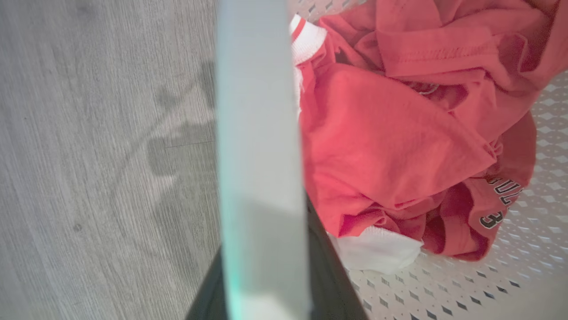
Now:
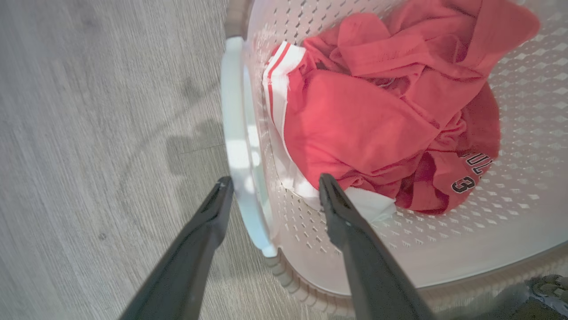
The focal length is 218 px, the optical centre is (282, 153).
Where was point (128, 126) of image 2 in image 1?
[115, 116]
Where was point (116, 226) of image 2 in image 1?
[94, 218]
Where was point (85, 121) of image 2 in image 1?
[70, 107]
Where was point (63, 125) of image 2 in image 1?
[45, 110]
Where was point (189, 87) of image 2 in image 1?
[182, 83]
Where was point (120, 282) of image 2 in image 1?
[93, 275]
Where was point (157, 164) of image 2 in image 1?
[143, 156]
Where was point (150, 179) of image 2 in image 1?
[134, 170]
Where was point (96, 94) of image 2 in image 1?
[85, 81]
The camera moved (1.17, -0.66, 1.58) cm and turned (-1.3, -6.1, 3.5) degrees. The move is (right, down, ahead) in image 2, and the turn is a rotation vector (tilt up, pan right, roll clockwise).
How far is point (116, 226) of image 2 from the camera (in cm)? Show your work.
In image 1: (94, 218)
Lens distortion: too large to triangulate
Depth ≈ 27.3 cm
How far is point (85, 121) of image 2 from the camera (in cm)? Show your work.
In image 1: (70, 107)
Lens distortion: too large to triangulate
Depth ≈ 25.1 cm
